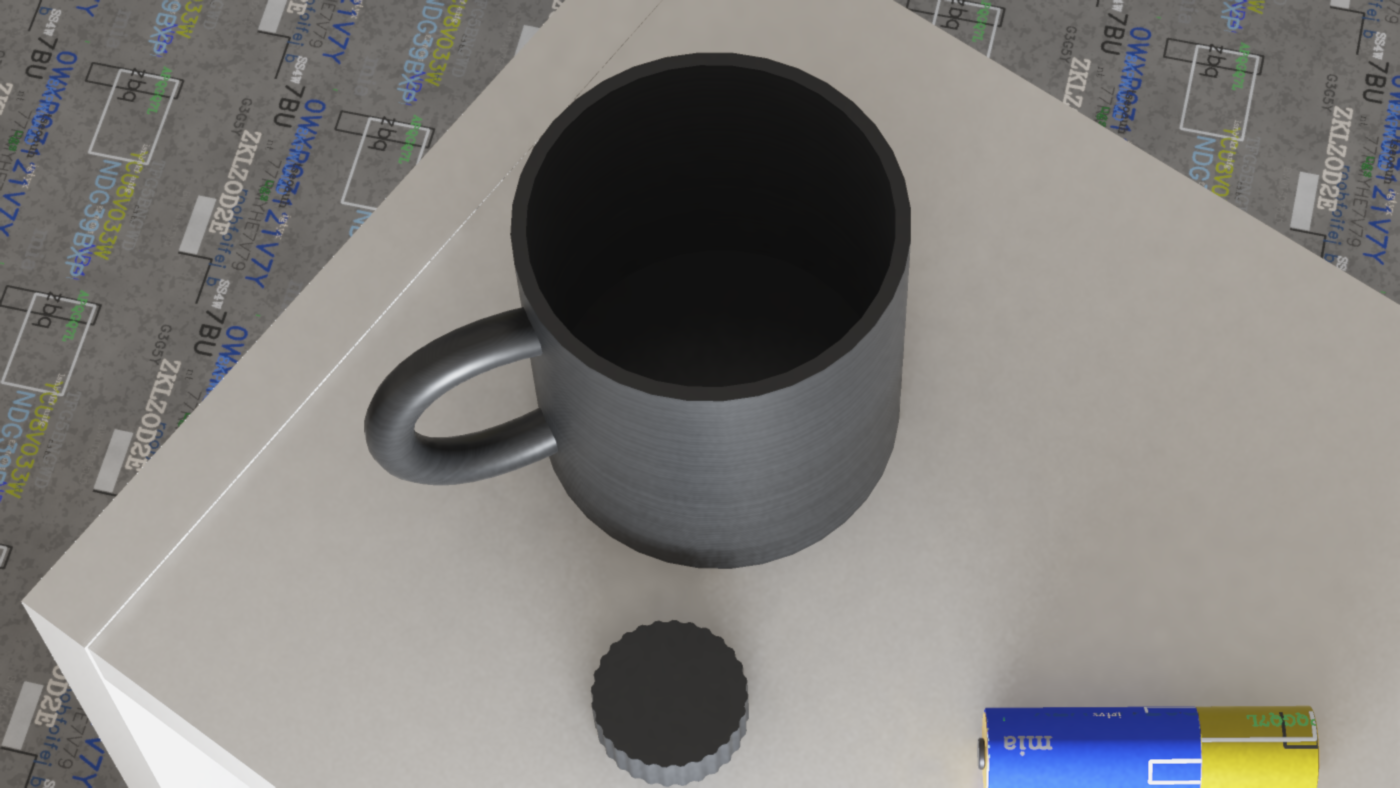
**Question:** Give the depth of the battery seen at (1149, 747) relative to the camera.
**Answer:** about 61.2 cm

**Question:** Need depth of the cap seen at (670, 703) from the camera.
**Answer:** about 62.5 cm

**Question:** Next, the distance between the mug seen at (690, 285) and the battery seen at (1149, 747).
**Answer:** about 14.5 cm

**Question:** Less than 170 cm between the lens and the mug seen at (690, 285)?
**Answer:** yes

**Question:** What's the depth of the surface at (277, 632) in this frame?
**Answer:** about 64.7 cm

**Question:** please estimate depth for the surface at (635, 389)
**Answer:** about 58.2 cm

